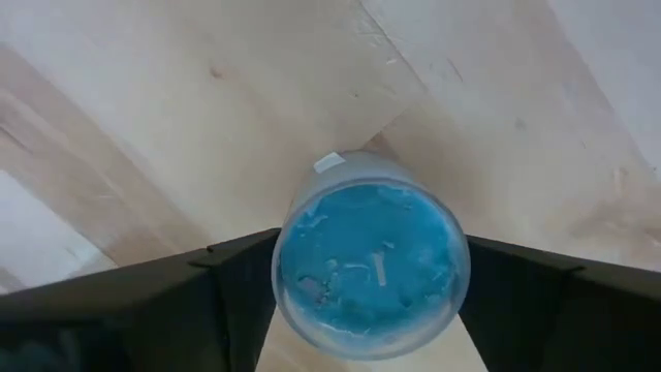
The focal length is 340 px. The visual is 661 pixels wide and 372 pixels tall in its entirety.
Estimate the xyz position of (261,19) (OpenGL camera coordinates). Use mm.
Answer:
(-22, 53, -105)

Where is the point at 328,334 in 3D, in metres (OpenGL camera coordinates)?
(-0.001, -0.039, -0.088)

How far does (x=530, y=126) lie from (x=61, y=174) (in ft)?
0.553

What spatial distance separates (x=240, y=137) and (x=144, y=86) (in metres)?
0.036

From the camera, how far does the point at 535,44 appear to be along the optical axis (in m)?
0.106

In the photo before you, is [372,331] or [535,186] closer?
[372,331]

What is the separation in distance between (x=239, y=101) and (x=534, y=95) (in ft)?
0.325

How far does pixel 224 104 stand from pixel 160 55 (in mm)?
25

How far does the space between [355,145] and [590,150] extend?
0.082 m

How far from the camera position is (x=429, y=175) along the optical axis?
0.393ft

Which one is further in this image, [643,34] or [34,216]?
[34,216]

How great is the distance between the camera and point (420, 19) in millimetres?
105

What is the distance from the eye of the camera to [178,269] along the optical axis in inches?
2.39

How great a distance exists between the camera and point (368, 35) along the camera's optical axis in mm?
106

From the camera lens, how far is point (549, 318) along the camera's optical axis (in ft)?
0.219

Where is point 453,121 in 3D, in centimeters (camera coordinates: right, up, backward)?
(4.2, 2.3, -11.4)

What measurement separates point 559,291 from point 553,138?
0.071 m

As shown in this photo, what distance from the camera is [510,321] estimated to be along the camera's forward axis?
7.7 centimetres

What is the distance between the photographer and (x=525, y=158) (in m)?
0.117

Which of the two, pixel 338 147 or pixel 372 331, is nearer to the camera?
pixel 372 331

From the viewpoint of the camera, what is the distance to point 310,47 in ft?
0.353
